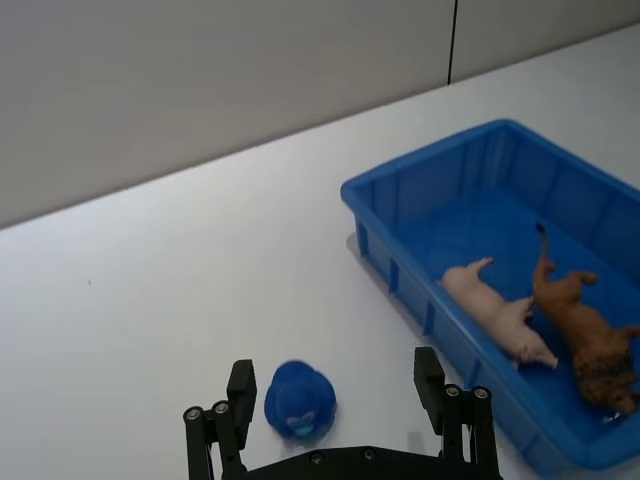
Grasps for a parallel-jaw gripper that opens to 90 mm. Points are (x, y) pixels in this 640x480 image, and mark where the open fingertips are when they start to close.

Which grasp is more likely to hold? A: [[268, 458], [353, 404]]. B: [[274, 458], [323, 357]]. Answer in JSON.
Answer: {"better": "B", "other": "slips"}

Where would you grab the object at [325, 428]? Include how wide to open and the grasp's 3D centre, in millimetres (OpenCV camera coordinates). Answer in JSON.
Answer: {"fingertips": [[251, 427], [346, 381]], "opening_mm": 70, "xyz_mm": [-14, 114, 265]}

